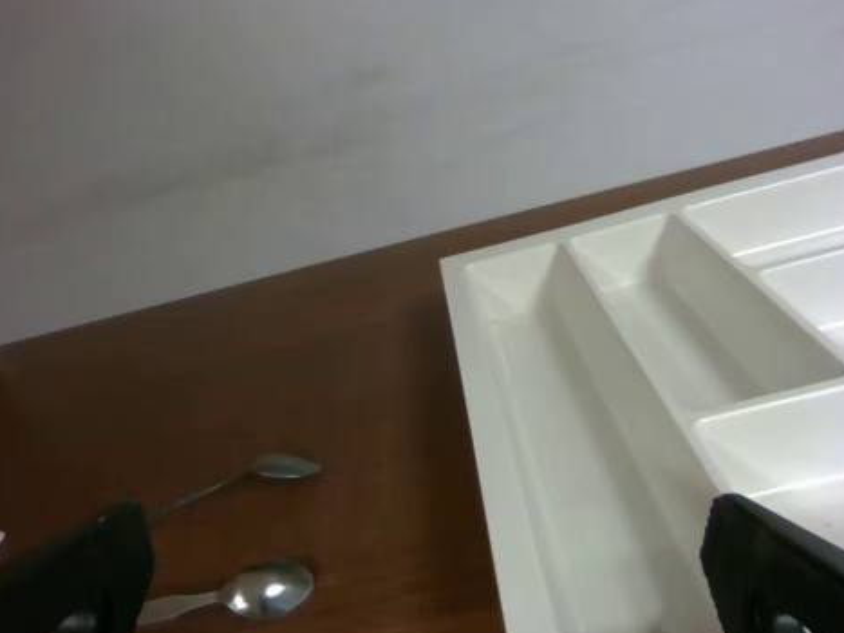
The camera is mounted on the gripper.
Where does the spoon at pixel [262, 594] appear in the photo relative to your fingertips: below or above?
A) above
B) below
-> B)
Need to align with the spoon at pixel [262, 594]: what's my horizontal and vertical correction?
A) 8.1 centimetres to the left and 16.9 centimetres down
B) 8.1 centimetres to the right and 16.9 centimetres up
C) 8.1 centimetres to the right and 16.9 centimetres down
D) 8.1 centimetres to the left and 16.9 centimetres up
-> A)
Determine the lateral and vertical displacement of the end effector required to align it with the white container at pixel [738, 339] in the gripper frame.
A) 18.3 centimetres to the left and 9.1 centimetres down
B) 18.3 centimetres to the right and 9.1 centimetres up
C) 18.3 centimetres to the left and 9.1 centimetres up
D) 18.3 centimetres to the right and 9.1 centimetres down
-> D)
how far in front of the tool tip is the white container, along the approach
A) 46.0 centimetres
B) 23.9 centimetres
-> B)
